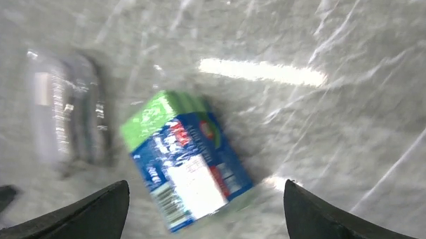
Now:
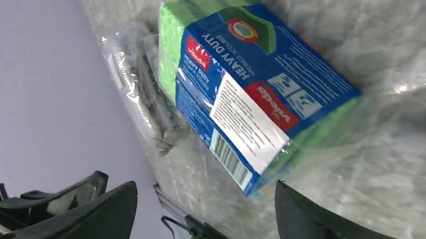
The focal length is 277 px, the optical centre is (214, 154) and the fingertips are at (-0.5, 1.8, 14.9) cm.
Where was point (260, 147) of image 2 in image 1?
[204, 203]
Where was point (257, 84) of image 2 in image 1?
[214, 166]
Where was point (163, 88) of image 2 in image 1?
[119, 136]
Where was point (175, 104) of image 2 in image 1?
[132, 152]
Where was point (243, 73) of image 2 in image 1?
[209, 158]
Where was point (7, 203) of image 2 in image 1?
out of view
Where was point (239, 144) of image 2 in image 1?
[187, 197]
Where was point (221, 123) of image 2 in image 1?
[177, 180]
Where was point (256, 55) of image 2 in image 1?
[212, 147]
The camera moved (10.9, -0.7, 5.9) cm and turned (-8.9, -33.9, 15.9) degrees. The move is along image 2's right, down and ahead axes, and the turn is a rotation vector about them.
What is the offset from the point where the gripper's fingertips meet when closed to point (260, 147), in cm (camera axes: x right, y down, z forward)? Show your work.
Match in image 1: (204, 203)
Lens distortion: small
Corrected for the turn = (204, 203) rotated by (8.9, 33.9, -15.9) degrees = (394, 139)
Disparity in x = 394 - 260 = 134 px
Pixels from centre = 394 - 214 = 180 px
Depth = (focal length * move right - pixels from centre * move ahead) / disparity = (277 * 10.9 - 180 * 5.9) / 134 = (3019.3 - 1062) / 134 = 1957.3 / 134 = 14.6 cm
Right of the camera = (x - centre x) * depth / focal length = (260 - 214) * 14.6 / 277 = 2.4 cm
Down from the camera = (y - centre y) * depth / focal length = (147 - 154) * 14.6 / 277 = -0.4 cm
From the fingertips = (right, down, depth) - fingertips = (2.4, -0.4, 14.6) - (-0.5, 1.8, 14.9) = (2.9, -2.2, -0.3) cm
Between the fingers? no
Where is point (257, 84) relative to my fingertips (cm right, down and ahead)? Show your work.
Match in image 1: (214, 166)
Lens distortion: small
Corrected for the turn = (214, 166) rotated by (8.9, 33.9, -15.9) degrees = (396, 93)
Disparity in x = 396 - 257 = 139 px
Pixels from centre = 396 - 214 = 182 px
Depth = (focal length * move right - pixels from centre * move ahead) / disparity = (277 * 10.9 - 182 * 5.9) / 139 = (3019.3 - 1073.8) / 139 = 1945.5 / 139 = 14.0 cm
Right of the camera = (x - centre x) * depth / focal length = (257 - 214) * 14.0 / 277 = 2.2 cm
Down from the camera = (y - centre y) * depth / focal length = (84 - 154) * 14.0 / 277 = -3.5 cm
From the fingertips = (right, down, depth) - fingertips = (2.2, -3.5, 14.0) - (-0.5, 1.8, 14.9) = (2.7, -5.3, -0.9) cm
Between the fingers? no
